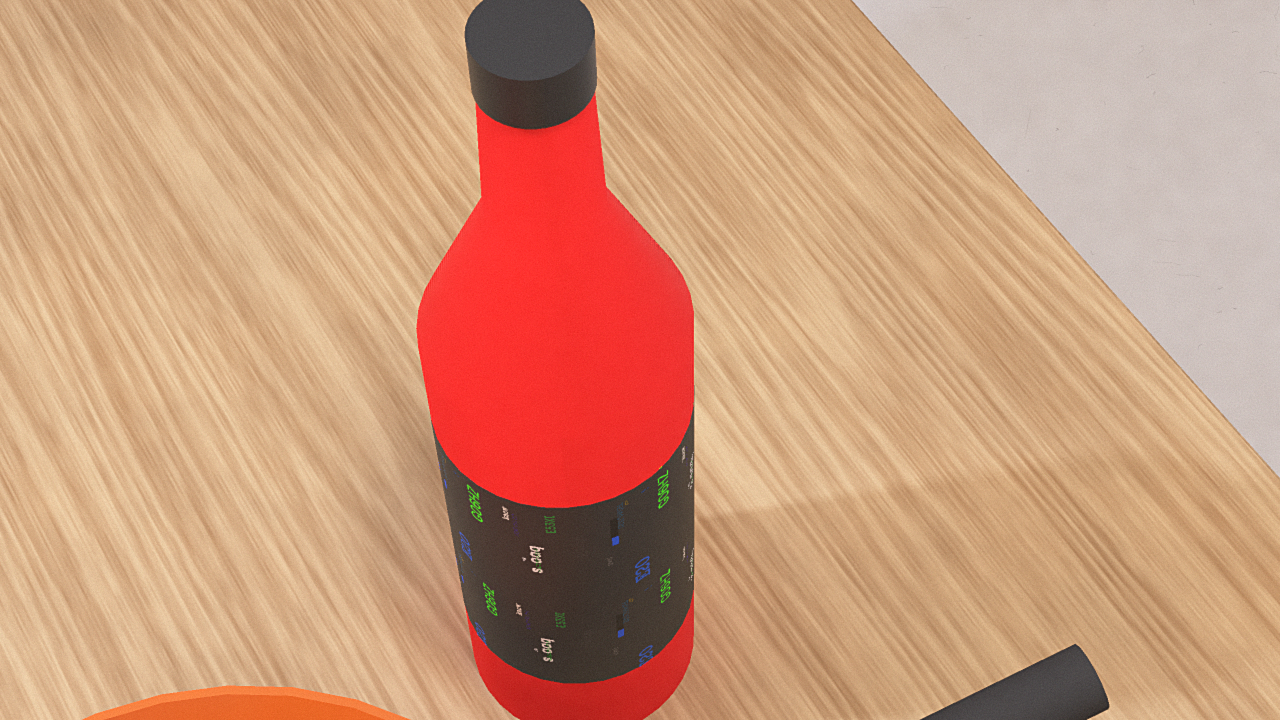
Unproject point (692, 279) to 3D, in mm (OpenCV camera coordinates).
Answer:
(20, -31, 839)

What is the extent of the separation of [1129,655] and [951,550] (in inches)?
2.77

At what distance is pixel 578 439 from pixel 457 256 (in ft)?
0.190

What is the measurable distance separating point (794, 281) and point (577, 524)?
0.803ft

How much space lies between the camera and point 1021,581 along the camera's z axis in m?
0.763

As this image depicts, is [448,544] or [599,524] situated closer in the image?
[599,524]

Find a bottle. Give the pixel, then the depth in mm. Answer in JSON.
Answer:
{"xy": [561, 394], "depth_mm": 573}

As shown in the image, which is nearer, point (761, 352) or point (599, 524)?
point (599, 524)

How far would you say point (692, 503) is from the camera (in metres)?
0.669

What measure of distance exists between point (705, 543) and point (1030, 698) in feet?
0.500

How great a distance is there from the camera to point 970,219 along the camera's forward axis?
853mm

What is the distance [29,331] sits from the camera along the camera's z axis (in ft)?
2.729

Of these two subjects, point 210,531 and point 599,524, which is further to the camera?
point 210,531

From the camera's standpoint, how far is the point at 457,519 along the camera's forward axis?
650mm

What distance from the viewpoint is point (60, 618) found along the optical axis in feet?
2.502

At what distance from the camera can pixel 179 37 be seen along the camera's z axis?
915 millimetres

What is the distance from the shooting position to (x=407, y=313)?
0.833m

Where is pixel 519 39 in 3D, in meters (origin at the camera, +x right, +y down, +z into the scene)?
(-0.028, -0.074, 0.505)
